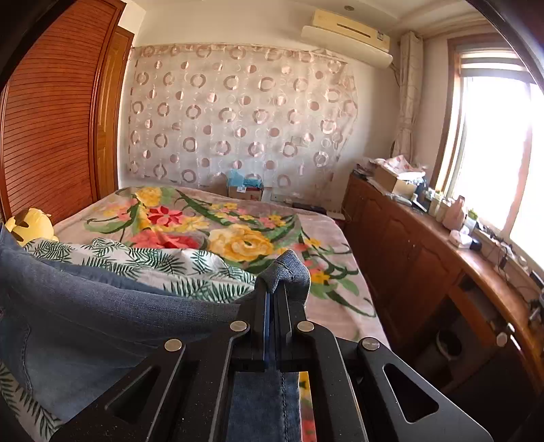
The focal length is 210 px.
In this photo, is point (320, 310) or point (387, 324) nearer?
point (320, 310)

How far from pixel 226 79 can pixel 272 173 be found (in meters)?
0.98

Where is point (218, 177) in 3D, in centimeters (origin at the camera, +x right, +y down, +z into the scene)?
(-48.4, -51.7, 189.0)

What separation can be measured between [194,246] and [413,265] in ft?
3.77

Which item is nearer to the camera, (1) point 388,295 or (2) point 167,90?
(1) point 388,295

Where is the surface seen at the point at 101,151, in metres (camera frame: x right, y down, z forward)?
(-1.603, -0.778, 1.422)

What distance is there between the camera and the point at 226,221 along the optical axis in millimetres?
1081

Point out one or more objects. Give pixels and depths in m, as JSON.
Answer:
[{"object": "flowered blanket", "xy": [237, 238], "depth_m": 0.966}]

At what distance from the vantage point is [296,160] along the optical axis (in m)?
1.83

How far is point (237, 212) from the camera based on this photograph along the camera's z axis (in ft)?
3.93

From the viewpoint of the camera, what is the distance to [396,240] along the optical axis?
1.19 meters

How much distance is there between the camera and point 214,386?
4.9cm

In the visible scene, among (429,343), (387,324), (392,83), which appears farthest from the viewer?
(392,83)

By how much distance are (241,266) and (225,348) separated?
2.408ft

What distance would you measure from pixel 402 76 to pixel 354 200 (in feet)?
4.36

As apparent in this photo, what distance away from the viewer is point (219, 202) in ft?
4.16

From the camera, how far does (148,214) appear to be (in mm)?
963

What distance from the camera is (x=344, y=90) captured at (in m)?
1.52
